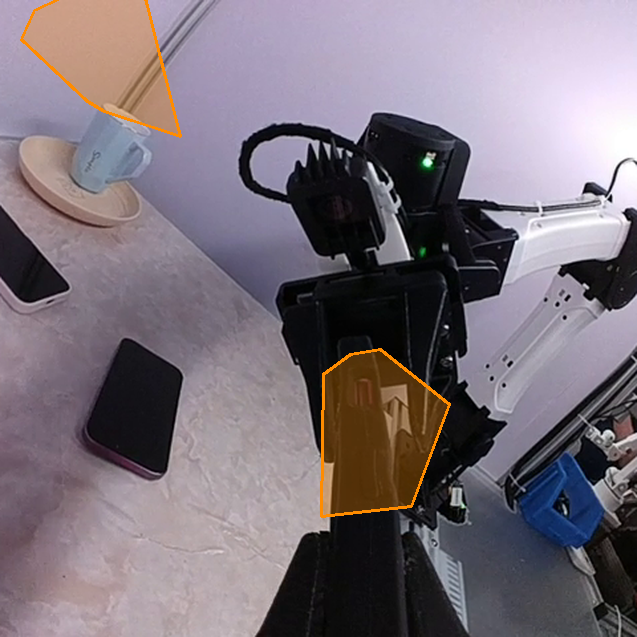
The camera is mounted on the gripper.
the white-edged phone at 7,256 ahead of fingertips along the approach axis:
0.273 m
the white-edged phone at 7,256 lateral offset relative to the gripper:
0.314 m left
